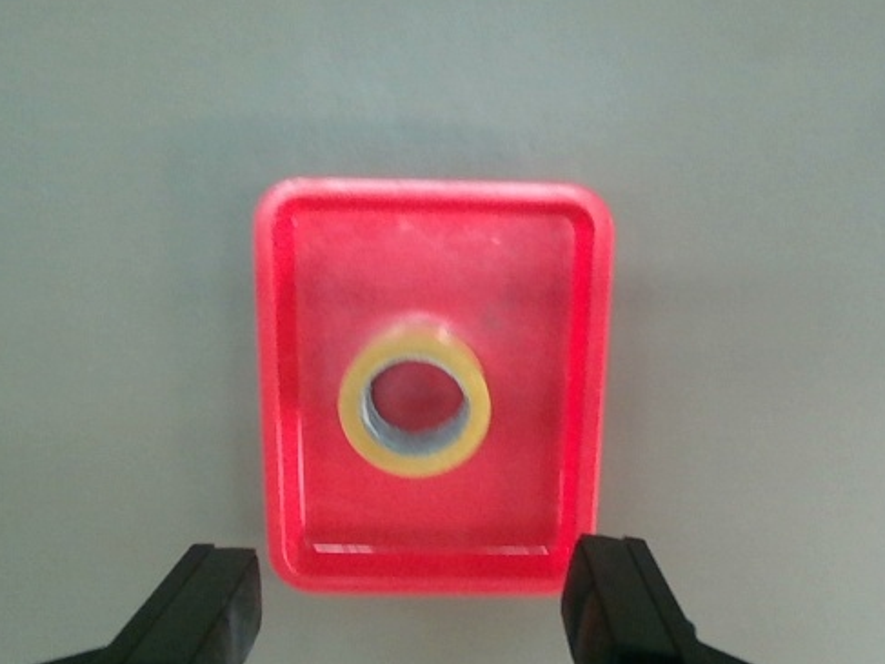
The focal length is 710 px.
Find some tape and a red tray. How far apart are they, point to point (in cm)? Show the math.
Tape: pixel (398, 452), depth ≈ 55.0 cm
Red tray: pixel (435, 310), depth ≈ 56.1 cm
Gap across the image ≈ 11.4 cm
Depth gap = 56.1 - 55.0 = 1.1 cm
Total distance = √(gap across the image² + depth gap²) = √(11.4² + 1.1²) = 11.5 cm
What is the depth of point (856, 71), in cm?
52.5
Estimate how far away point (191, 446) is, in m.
0.583
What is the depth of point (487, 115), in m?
0.529
